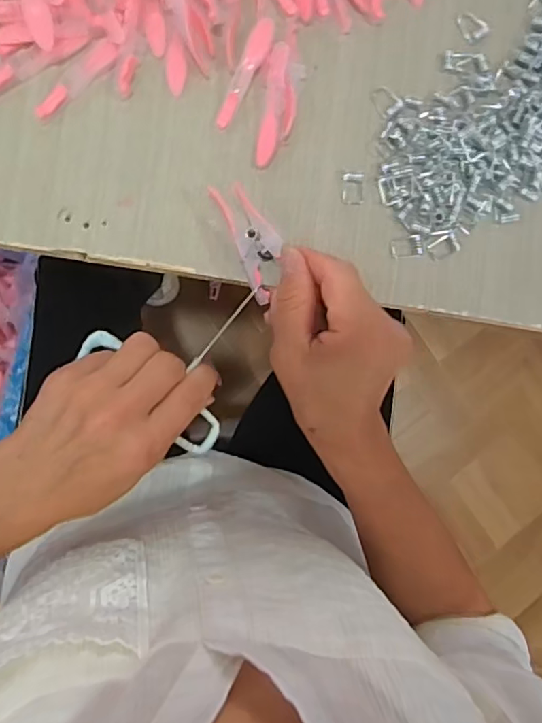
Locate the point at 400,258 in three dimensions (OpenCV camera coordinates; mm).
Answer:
(91, -72, 376)

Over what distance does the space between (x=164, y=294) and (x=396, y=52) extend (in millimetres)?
691

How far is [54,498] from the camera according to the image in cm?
29.4

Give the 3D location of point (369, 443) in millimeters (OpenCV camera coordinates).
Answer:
(62, 51, 334)

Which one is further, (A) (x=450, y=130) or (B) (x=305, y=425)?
(A) (x=450, y=130)

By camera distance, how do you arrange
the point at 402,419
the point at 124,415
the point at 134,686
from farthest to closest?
1. the point at 402,419
2. the point at 124,415
3. the point at 134,686

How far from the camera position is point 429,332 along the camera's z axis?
1127mm

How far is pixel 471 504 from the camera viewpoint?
1151 mm

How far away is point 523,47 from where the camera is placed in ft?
1.275

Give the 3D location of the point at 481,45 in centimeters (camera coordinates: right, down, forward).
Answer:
(15.2, -22.8, 38.6)

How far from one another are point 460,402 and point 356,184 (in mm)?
871

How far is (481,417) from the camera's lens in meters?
1.145

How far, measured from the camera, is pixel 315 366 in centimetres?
31.1

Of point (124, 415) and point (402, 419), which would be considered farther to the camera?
point (402, 419)

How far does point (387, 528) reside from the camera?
0.354 meters

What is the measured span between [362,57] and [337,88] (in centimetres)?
2.8

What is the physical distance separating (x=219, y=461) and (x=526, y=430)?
2.925ft

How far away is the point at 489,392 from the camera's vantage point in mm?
1148

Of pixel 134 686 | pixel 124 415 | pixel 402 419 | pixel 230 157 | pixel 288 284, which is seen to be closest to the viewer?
pixel 134 686

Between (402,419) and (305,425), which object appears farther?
(402,419)

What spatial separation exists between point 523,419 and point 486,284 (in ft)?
2.905

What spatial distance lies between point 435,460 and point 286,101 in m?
0.921

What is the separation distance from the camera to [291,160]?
36.7cm
